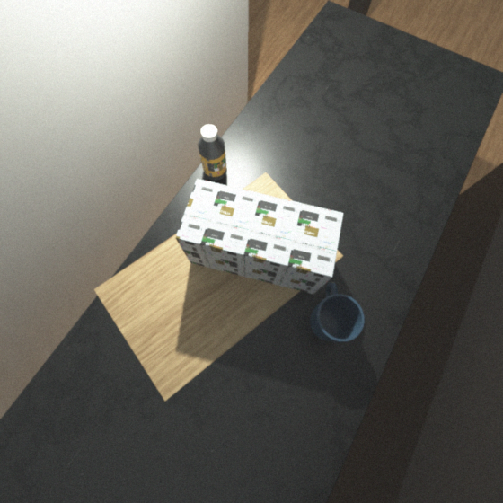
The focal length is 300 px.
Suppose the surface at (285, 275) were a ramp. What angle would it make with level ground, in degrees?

90 degrees

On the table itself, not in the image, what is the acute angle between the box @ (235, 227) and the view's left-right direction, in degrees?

14 degrees

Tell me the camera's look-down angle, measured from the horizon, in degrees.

71 degrees

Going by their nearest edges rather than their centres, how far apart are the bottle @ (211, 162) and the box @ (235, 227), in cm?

8.7 cm

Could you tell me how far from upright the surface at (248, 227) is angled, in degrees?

90 degrees

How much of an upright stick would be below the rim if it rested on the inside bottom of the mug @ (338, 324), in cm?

7.9 cm

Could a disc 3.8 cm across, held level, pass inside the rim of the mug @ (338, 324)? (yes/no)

yes

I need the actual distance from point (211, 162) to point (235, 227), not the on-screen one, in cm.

20.1 cm

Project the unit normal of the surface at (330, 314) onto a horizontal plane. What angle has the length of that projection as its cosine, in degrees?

90 degrees

